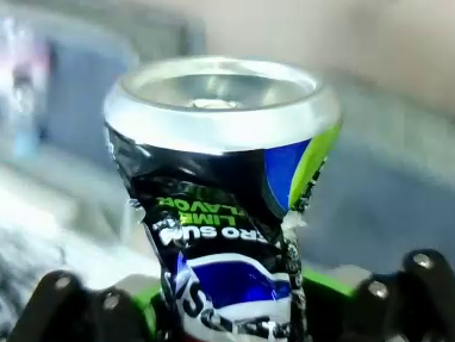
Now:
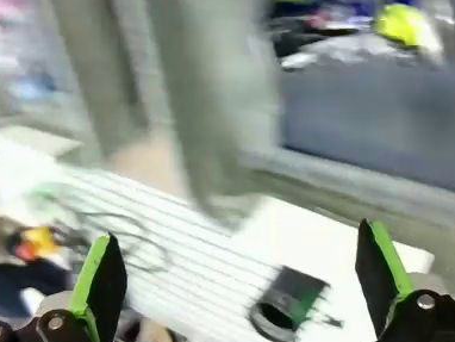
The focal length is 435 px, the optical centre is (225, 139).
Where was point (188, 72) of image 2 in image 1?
hidden
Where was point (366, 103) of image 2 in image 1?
[364, 239]
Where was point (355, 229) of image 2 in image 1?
hidden
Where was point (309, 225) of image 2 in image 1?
hidden
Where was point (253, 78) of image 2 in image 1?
hidden
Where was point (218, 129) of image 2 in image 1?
hidden
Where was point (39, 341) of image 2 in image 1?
on the gripper
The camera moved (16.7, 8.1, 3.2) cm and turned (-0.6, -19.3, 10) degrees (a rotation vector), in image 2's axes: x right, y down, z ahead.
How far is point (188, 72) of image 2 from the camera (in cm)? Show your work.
Match in image 1: hidden, so can't triangulate
Estimated depth ≈ 29.8 cm
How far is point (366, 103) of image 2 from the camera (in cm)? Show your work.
Match in image 1: (364, 239)
Lens distortion: too large to triangulate
Estimated depth ≈ 28.7 cm
